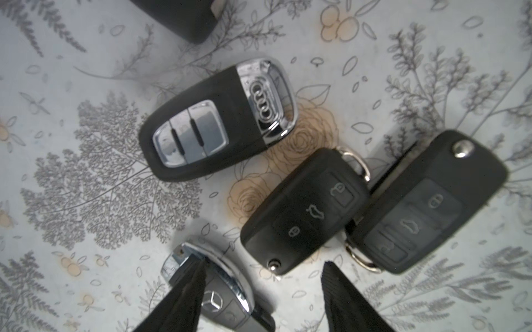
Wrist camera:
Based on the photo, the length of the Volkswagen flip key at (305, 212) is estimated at 63 mm.
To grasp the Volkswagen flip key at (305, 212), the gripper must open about 34 mm.
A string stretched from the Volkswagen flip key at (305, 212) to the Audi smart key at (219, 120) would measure 56 mm.
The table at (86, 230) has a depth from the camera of 126 mm.
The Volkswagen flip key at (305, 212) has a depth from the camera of 86 mm.
